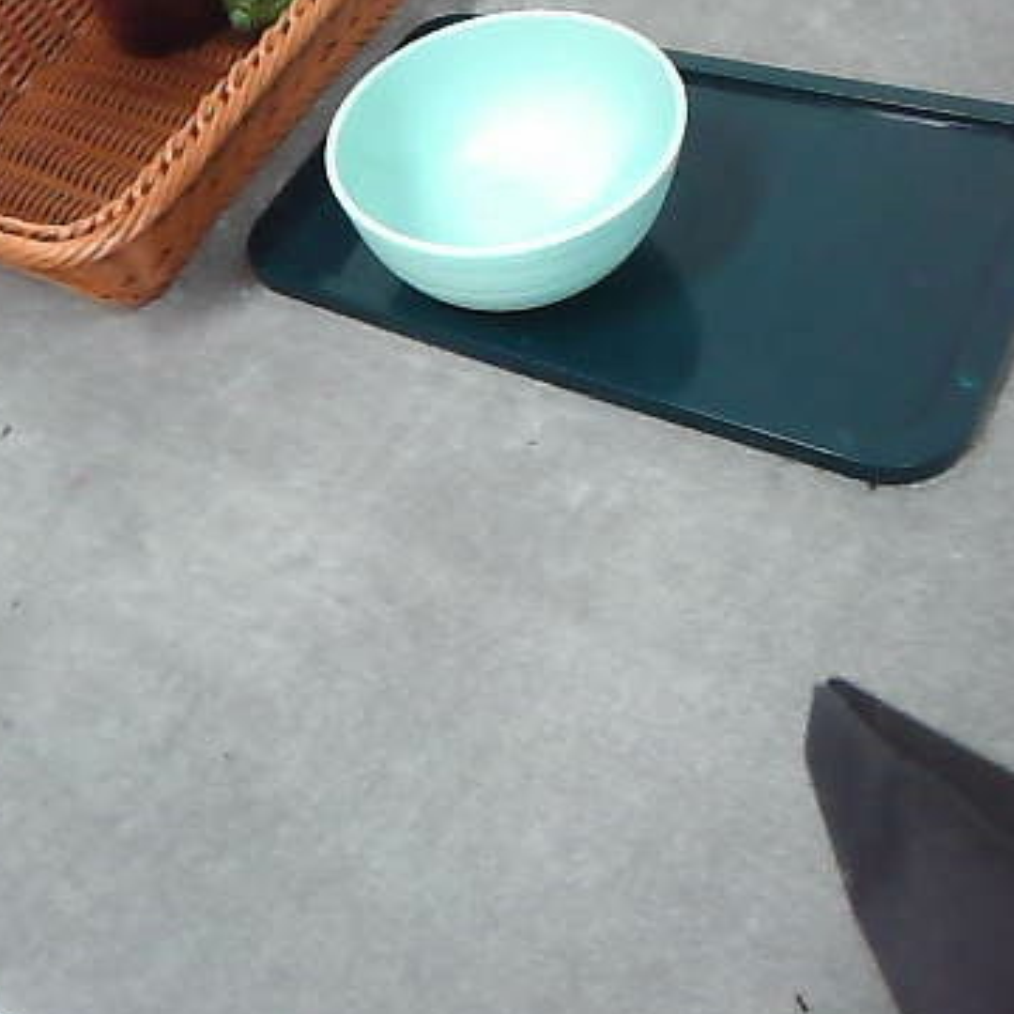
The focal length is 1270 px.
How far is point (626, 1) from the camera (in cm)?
53.9
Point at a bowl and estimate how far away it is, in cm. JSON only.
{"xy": [502, 153], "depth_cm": 47.2}
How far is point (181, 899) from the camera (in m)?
0.351
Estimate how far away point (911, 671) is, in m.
0.342
